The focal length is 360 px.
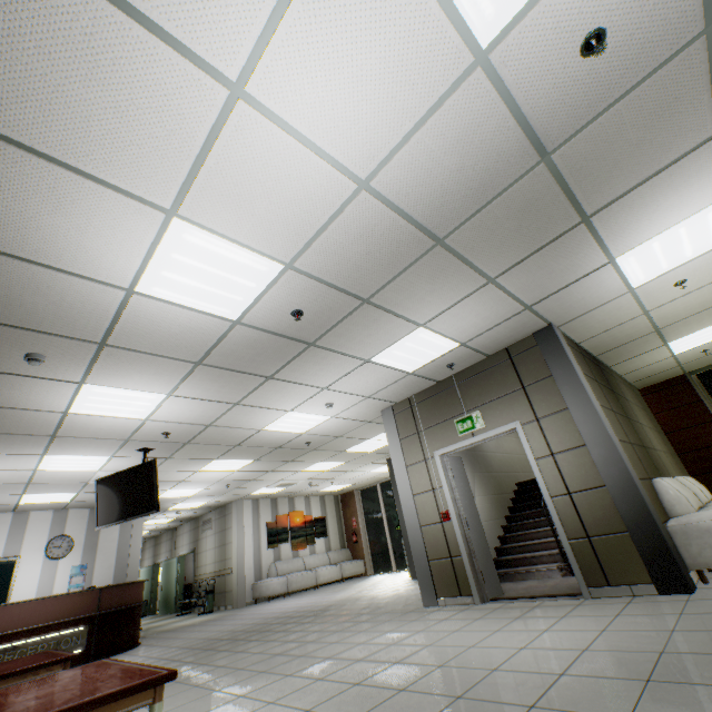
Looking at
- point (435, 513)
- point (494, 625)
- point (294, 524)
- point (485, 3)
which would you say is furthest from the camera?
point (294, 524)

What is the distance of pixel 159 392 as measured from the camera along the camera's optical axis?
4.88 m

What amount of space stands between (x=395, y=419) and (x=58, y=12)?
6286mm

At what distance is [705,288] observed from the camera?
501cm

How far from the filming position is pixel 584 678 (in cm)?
226

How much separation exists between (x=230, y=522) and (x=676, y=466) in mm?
13072

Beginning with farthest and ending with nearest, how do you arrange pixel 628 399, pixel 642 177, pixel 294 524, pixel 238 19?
pixel 294 524 → pixel 628 399 → pixel 642 177 → pixel 238 19

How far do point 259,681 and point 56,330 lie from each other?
3964 mm

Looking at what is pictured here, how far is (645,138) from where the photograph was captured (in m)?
2.72

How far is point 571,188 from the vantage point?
302 cm

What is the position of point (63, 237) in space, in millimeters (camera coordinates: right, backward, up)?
(-2129, -2596, 864)

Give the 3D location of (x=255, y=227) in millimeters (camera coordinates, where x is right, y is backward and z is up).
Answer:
(-794, -2809, 1014)

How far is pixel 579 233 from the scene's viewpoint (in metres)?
3.53

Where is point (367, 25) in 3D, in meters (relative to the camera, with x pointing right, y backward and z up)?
(0.06, -1.84, 1.71)

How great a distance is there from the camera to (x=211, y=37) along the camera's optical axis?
178 cm

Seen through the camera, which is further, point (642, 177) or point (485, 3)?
point (642, 177)

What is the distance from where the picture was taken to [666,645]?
2492 millimetres

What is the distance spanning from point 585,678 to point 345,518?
14.5 m

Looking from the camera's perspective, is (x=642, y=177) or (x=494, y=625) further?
(x=494, y=625)

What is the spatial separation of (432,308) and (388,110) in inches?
92.7

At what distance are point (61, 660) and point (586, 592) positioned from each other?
5.68m

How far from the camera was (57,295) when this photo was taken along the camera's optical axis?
306 centimetres

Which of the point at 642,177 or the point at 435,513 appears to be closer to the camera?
the point at 642,177
